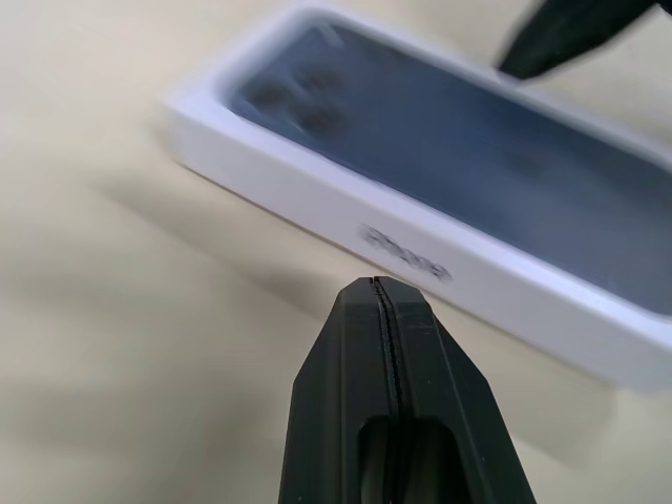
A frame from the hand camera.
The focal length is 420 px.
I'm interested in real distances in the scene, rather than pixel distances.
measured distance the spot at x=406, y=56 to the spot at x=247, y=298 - 98 mm
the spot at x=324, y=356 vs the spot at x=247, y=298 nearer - the spot at x=324, y=356
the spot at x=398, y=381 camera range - 62 mm
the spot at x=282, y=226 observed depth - 119 mm
